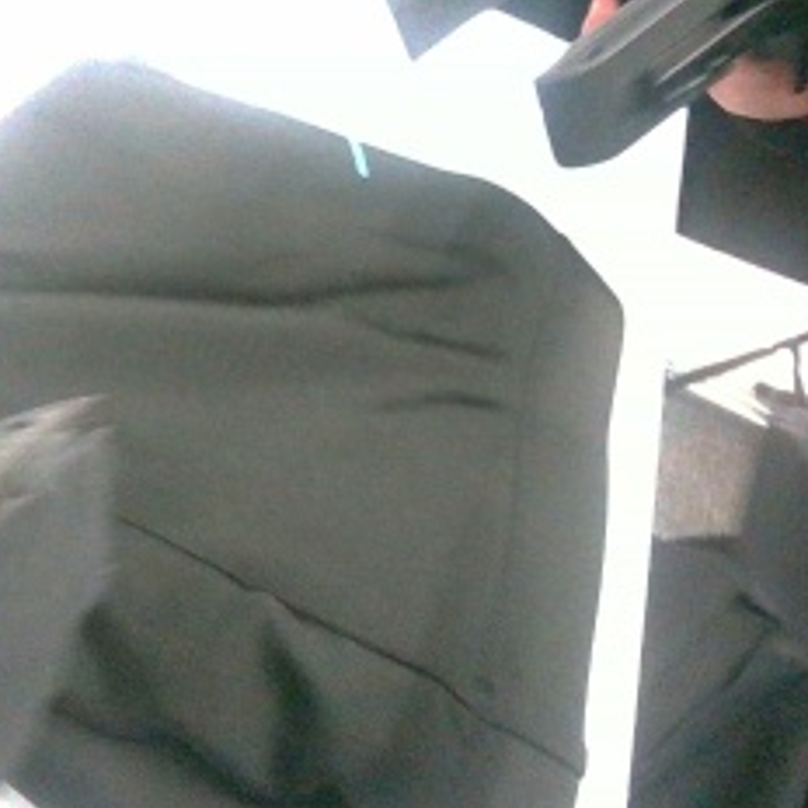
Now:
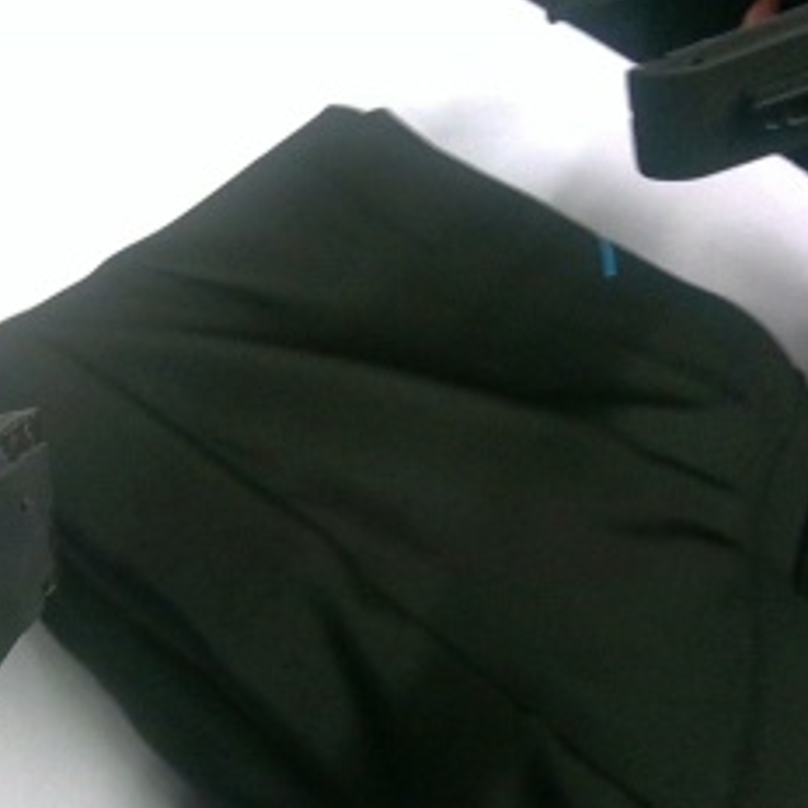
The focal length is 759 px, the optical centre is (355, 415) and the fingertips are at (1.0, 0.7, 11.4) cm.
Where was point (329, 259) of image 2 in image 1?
[71, 205]
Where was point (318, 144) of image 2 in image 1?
[61, 97]
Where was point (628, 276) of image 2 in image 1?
[383, 172]
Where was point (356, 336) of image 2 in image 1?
[89, 271]
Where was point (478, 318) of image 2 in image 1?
[229, 236]
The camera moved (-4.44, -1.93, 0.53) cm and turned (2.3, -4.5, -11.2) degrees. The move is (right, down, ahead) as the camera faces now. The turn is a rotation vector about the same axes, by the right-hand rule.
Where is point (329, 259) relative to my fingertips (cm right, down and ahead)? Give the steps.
Same point in image 1: (71, 205)
Lens distortion: small
With the camera's turn undone = (71, 205) rotated by (-2.3, 4.5, 11.2) degrees = (181, 198)
Disparity in x = 181 − 329 = -148 px
Pixels from centre = 181 − 355 = -174 px
Depth = (focal length × move right − pixels from centre × move ahead) / disparity = (759 × (-4.44) − (-174) × 0.53) / (-148) = (-3369.96 − (-92.22)) / (-148) = -3277.74 / (-148) = 22.1 cm
Right of the camera = (x − centre x) × depth / focal length = (329 − 355) × 22.1 / 759 = -0.8 cm
Down from the camera = (y − centre y) × depth / focal length = (259 − 415) × 22.1 / 759 = -4.5 cm
From the fingertips = (right, down, depth) − fingertips = (-0.8, -4.5, 22.1) − (1.0, 0.7, 11.4) = (-1.8, -5.2, 10.7) cm
Between the fingers? no
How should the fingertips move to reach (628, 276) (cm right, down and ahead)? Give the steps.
Same point in image 1: (383, 172)
Lens distortion: small
With the camera's turn undone = (383, 172) rotated by (-2.3, 4.5, 11.2) degrees = (486, 219)
Disparity in x = 486 − 628 = -142 px
Pixels from centre = 486 − 355 = 131 px
Depth = (focal length × move right − pixels from centre × move ahead) / disparity = (759 × (-4.44) − 131 × 0.53) / (-142) = (-3369.96 − 69.43) / (-142) = -3439.39 / (-142) = 24.2 cm
Right of the camera = (x − centre x) × depth / focal length = (628 − 355) × 24.2 / 759 = 8.7 cm
Down from the camera = (y − centre y) × depth / focal length = (276 − 415) × 24.2 / 759 = -4.4 cm
From the fingertips = (right, down, depth) − fingertips = (8.7, -4.4, 24.2) − (1.0, 0.7, 11.4) = (7.7, -5.1, 12.8) cm
Between the fingers? no
